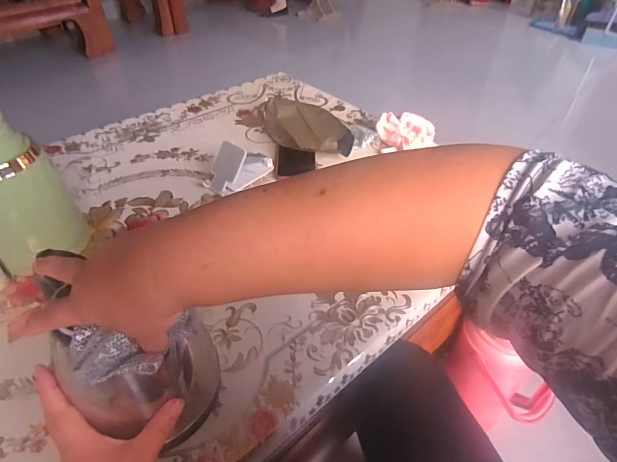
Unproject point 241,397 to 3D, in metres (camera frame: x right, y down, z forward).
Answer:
(-0.078, 0.193, 0.465)

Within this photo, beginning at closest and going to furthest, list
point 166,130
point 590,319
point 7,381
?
point 590,319 < point 7,381 < point 166,130

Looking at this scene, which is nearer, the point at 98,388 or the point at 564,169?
the point at 564,169

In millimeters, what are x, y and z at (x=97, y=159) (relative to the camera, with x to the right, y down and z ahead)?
(-431, -146, 818)

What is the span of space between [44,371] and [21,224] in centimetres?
30.1

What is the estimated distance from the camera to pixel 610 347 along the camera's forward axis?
0.176 metres

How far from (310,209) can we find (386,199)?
0.149 ft

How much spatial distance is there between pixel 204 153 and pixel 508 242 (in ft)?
2.362

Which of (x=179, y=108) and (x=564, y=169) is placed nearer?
(x=564, y=169)

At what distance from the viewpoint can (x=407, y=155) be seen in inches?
9.78

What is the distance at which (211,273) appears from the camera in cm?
24.1

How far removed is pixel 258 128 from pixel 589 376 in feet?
2.759

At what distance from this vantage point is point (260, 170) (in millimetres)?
787

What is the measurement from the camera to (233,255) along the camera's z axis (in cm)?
24.1

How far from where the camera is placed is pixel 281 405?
46.4 centimetres

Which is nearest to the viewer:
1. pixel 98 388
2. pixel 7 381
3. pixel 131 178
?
pixel 98 388

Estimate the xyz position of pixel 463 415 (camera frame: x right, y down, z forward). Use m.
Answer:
(0.210, 0.249, 0.540)

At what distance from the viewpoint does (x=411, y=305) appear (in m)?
0.569

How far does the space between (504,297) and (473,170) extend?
7.5 centimetres

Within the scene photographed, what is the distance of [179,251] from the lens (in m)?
0.243

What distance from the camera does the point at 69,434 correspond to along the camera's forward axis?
34.6 cm

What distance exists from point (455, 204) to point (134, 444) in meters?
0.338
